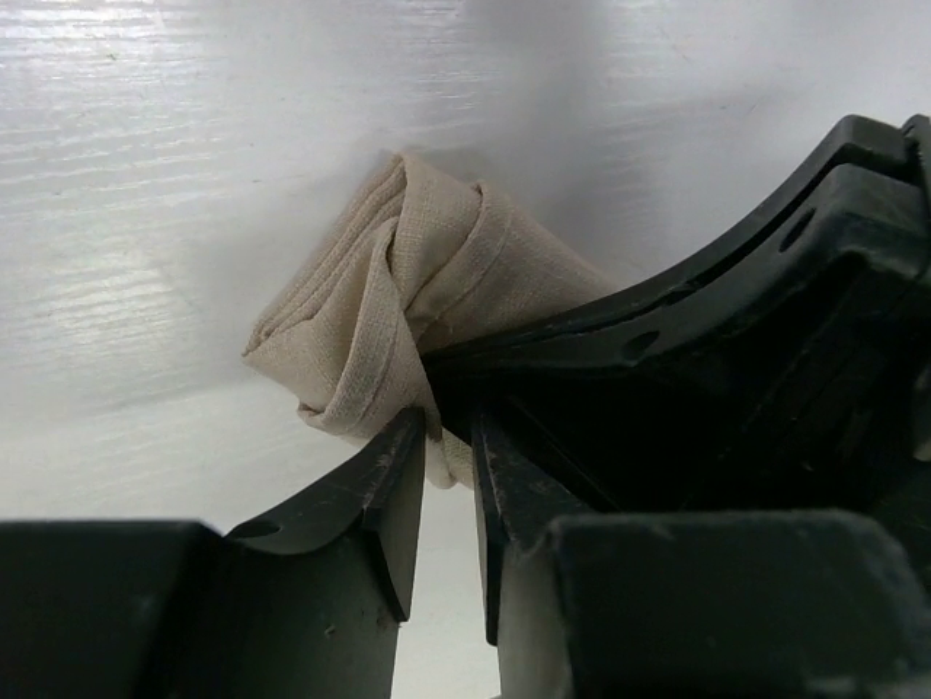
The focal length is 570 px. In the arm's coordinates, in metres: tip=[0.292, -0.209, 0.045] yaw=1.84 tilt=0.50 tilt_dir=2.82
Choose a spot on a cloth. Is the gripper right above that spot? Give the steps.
Cloth: pixel (431, 262)
Going straight down, the gripper lands at: (418, 361)
Gap right in the image ≈ 0.000 m
Gap up in the image ≈ 0.039 m
Image right, in the arm's axes = (cos(yaw), sin(yaw)) = (cos(1.84), sin(1.84)) = (-0.266, 0.964)
Image up, in the arm's axes = (-sin(yaw), cos(yaw)) = (-0.964, -0.266)
Move = gap right × image right + gap up × image up = 0.000 × (-0.266, 0.964) + 0.039 × (-0.964, -0.266) = (-0.038, -0.010) m
Goal = tip + move = (0.292, -0.209) + (-0.038, -0.010) = (0.254, -0.219) m
Length of the move = √((-0.038)² + (-0.010)²) = 0.039 m
Lined up (within 0.02 m)? 0.039 ≥ 0.02, so no
